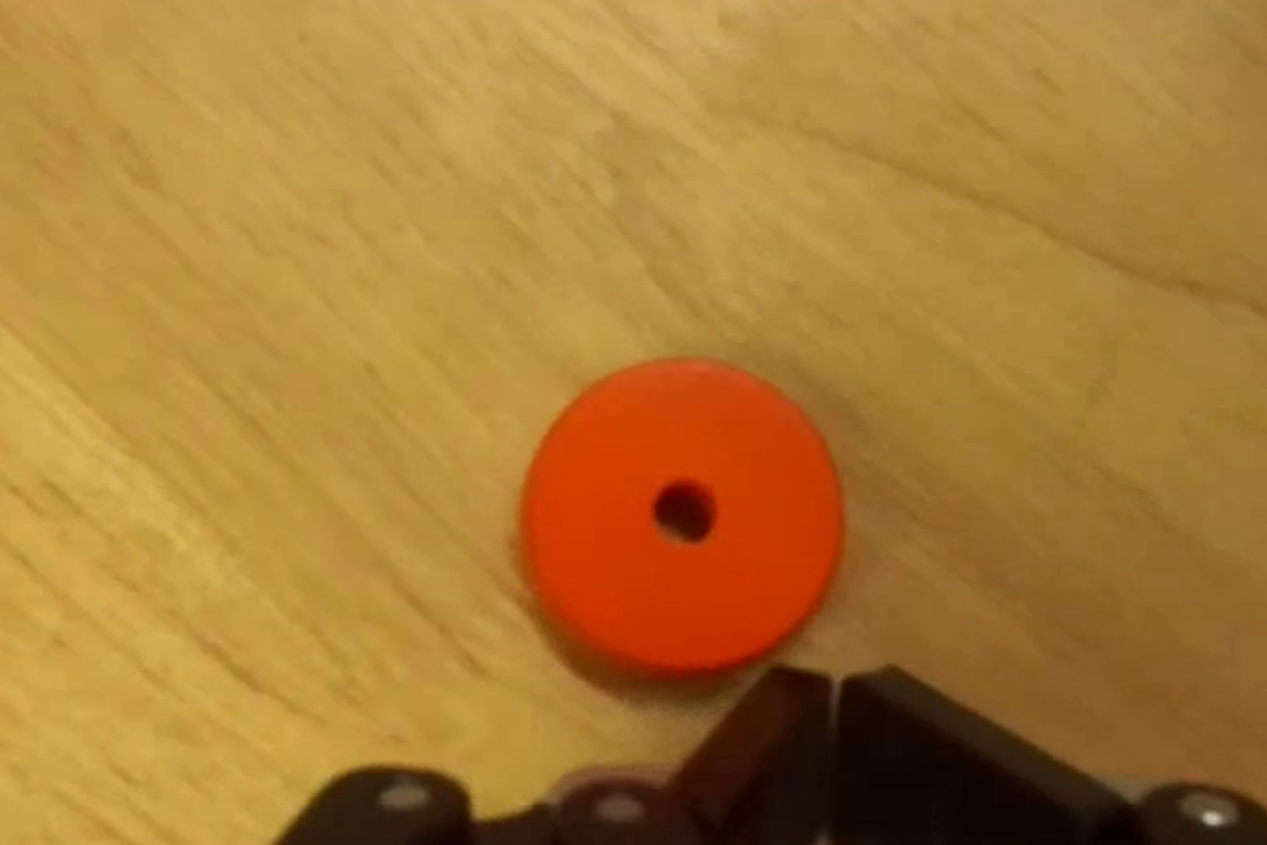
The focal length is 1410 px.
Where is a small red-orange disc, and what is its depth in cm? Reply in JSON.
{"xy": [686, 493], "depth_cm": 16.1}
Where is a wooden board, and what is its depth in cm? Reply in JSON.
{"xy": [0, 258], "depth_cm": 16.8}
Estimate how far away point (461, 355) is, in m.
0.17
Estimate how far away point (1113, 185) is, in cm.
17.4
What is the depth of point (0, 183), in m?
0.17
